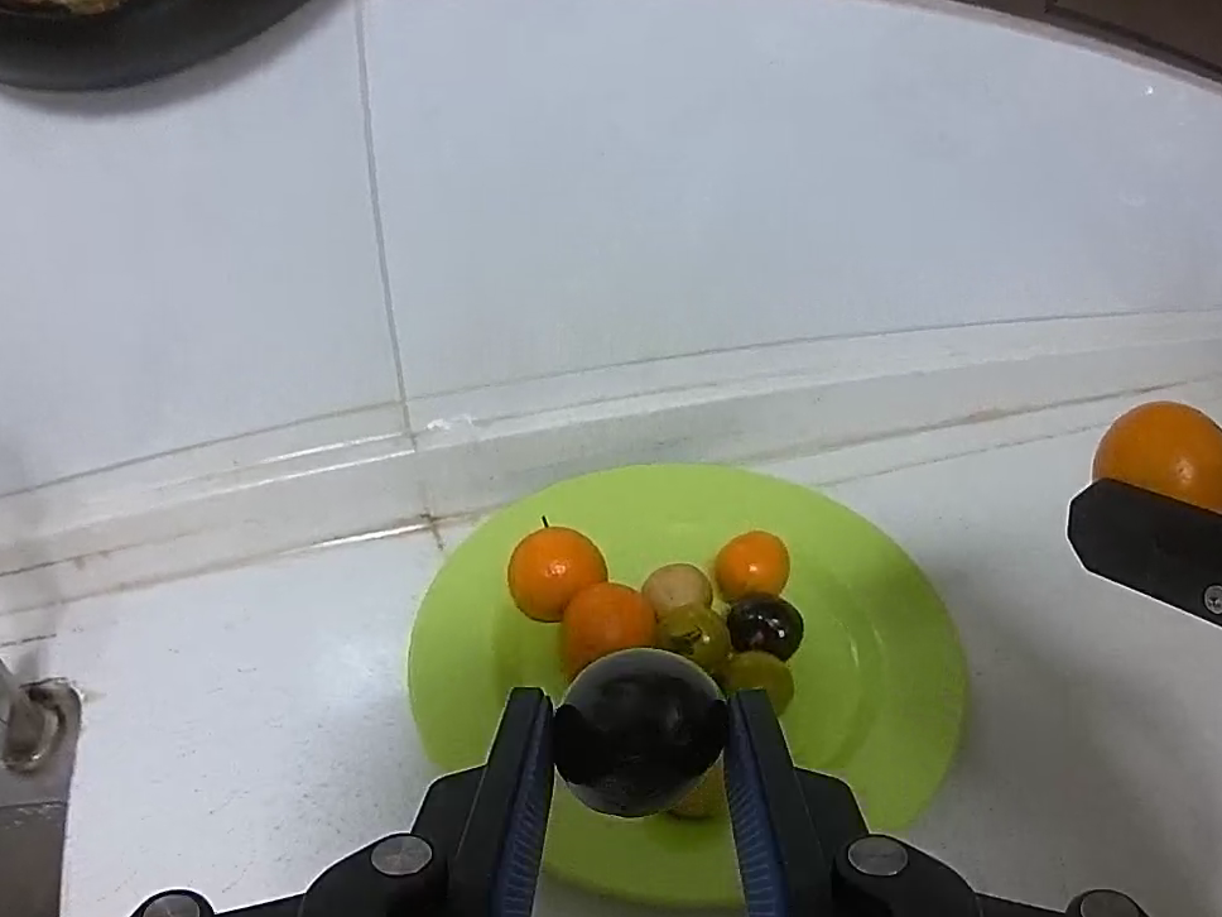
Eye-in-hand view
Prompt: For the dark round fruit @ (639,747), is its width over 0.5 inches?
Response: yep

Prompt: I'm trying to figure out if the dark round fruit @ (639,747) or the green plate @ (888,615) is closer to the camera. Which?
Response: dark round fruit

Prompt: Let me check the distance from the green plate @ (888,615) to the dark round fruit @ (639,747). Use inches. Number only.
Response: 9.1

